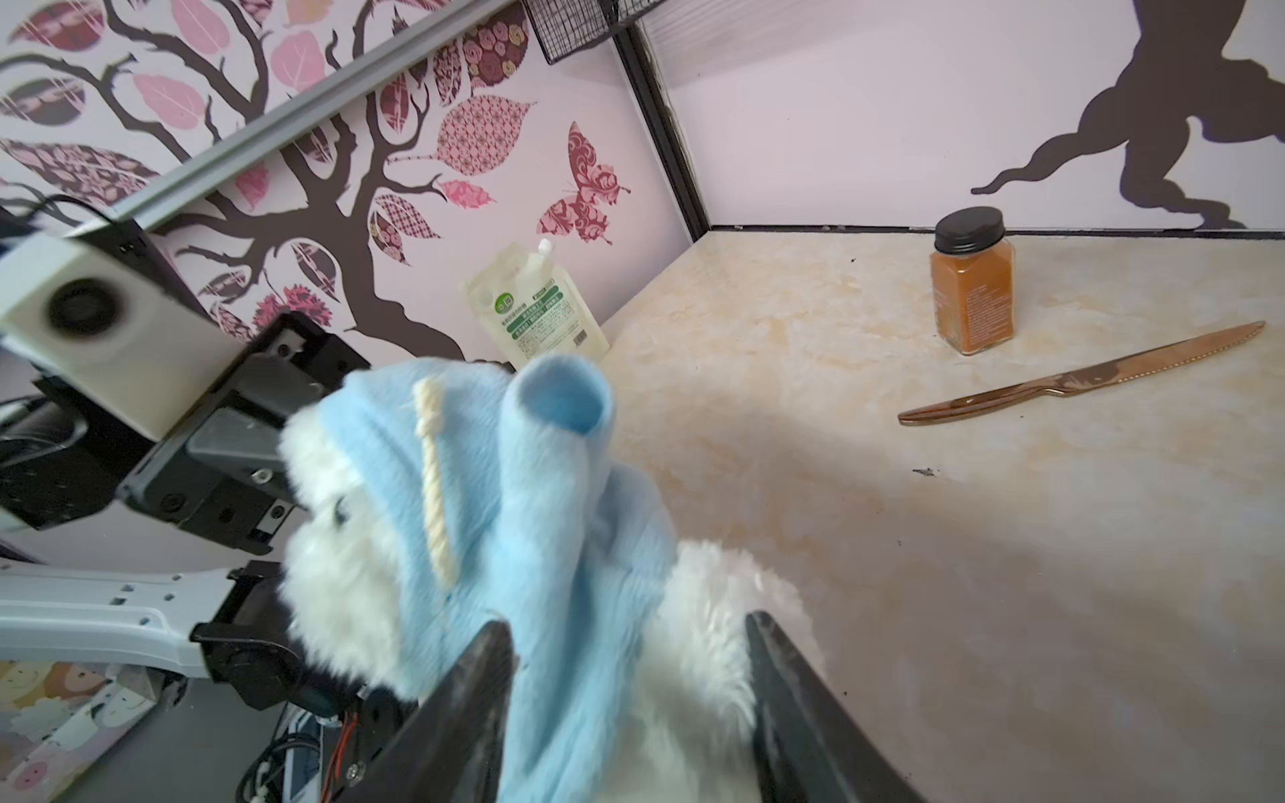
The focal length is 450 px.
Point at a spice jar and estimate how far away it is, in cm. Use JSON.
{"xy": [974, 255], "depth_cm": 33.8}
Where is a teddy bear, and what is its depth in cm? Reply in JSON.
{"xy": [430, 472], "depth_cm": 12.6}
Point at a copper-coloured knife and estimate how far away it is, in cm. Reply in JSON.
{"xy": [1144, 363], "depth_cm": 31.3}
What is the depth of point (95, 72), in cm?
46.8
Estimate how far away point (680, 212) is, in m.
0.879
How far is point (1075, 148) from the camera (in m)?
0.427
